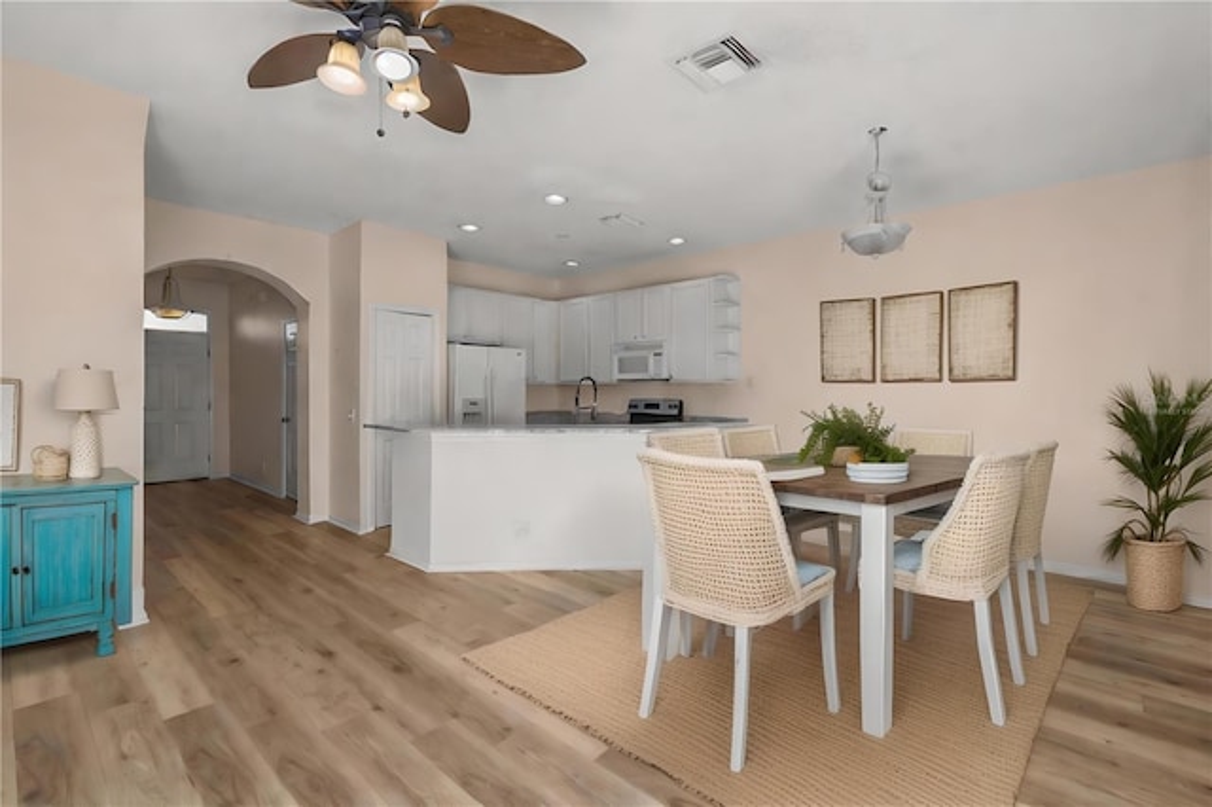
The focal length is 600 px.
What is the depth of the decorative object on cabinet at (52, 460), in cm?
264.3
